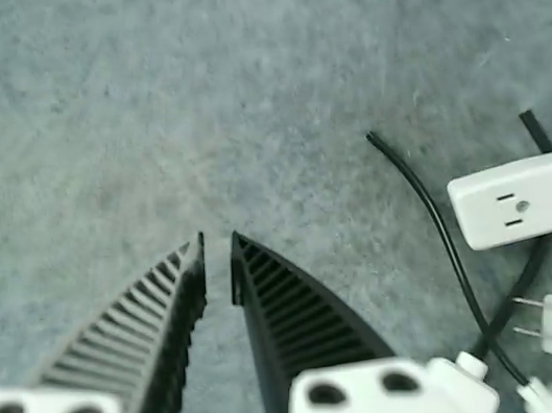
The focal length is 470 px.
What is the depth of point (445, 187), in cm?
23.1
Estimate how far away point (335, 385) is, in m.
0.075
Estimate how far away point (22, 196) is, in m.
0.305
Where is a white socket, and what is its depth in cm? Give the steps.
Location: (516, 199)
Opposite edges: (510, 163), (530, 236)
Span in pixels = sqrt((530 - 510)**2 + (236 - 163)**2) = 76 px
Actual span ~ 3.2 cm
Distance = focal length * actual span / span in pixels = 470 * 3.2 / 76 = 19.8 cm
